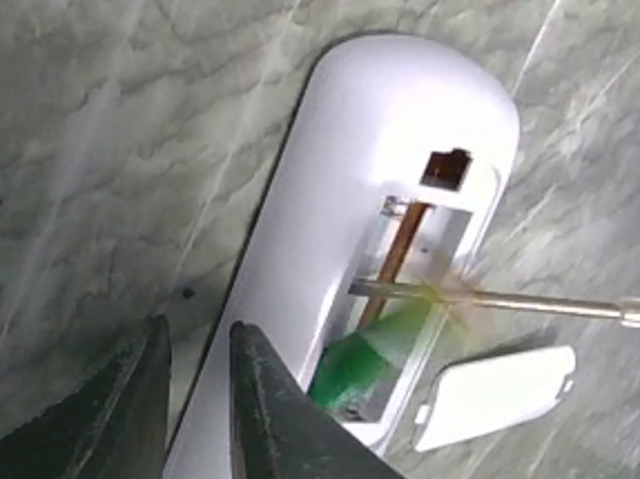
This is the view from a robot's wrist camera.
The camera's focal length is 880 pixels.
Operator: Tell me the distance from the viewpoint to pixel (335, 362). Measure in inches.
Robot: 6.3 inches
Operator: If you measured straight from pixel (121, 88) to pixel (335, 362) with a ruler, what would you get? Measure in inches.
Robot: 2.6 inches
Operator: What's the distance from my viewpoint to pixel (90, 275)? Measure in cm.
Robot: 13.4 centimeters
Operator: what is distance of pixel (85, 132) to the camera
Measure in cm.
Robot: 12.1 centimeters
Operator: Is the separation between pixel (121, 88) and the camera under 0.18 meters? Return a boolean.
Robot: true
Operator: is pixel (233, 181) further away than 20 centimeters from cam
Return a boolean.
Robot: false
